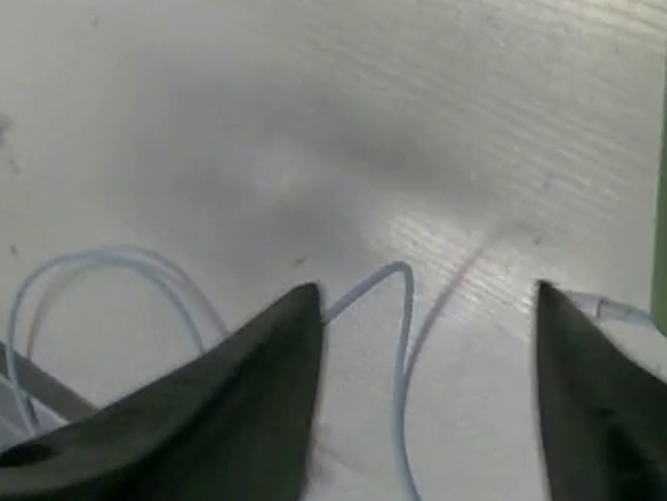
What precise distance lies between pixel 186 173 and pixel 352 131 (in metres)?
0.083

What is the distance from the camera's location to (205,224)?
14.32 inches

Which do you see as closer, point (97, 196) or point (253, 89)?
point (253, 89)

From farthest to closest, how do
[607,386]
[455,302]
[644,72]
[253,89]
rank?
[253,89] → [455,302] → [644,72] → [607,386]

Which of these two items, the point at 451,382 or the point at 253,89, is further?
the point at 253,89

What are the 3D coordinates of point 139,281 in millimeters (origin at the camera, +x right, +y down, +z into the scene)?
(-85, 13, 385)

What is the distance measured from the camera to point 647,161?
10.52 inches

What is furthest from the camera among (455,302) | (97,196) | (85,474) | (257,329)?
(97,196)

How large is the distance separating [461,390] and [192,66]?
0.582ft

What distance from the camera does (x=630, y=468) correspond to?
70mm

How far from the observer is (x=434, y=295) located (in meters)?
0.312

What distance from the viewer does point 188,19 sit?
1.181ft

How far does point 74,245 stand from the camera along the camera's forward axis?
404 millimetres

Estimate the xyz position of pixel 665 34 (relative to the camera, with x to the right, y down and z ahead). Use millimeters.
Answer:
(111, -72, 260)

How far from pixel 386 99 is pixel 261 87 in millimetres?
57

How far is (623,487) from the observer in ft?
0.217

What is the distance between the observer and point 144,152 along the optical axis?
37.8 cm

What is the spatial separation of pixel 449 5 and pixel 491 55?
0.026m

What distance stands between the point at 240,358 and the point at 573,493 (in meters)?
0.045

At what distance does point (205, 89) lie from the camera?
35.9 centimetres

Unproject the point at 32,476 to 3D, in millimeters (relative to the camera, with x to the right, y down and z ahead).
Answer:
(-24, 18, 72)

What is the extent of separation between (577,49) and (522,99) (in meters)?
0.026

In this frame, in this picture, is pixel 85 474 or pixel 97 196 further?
pixel 97 196
